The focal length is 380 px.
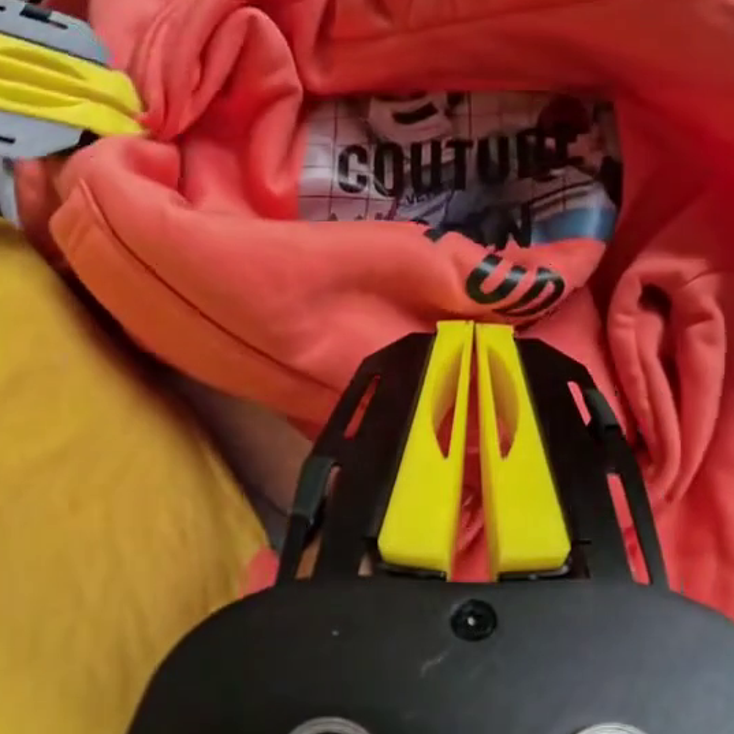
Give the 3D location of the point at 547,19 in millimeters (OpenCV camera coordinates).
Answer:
(94, -204, 147)

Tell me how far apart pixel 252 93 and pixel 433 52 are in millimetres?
136

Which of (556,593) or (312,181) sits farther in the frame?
(312,181)

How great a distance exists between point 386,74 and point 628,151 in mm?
182

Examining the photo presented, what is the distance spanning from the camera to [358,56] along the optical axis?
22.2 centimetres

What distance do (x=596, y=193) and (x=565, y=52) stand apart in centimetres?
9.7

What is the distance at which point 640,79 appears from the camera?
0.151 metres

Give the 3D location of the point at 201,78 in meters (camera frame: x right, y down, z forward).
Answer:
(-0.138, -0.204, 0.227)

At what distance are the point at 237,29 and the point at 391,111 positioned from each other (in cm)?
13.6

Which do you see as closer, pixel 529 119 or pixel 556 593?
pixel 556 593

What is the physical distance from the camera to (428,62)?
21.2cm

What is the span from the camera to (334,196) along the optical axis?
0.263 meters

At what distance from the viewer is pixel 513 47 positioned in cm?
17.8

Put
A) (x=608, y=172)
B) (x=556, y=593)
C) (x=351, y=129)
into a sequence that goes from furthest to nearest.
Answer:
(x=351, y=129)
(x=608, y=172)
(x=556, y=593)

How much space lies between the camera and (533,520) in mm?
63

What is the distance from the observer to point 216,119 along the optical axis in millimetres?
255

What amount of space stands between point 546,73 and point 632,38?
0.230 ft

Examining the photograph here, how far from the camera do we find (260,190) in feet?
0.854

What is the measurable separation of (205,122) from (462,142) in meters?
0.205

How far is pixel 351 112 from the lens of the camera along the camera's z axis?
25.6cm

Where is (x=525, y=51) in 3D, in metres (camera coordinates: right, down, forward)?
(0.092, -0.204, 0.177)

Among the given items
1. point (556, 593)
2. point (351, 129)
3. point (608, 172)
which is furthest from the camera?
point (351, 129)

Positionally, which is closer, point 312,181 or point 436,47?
point 436,47
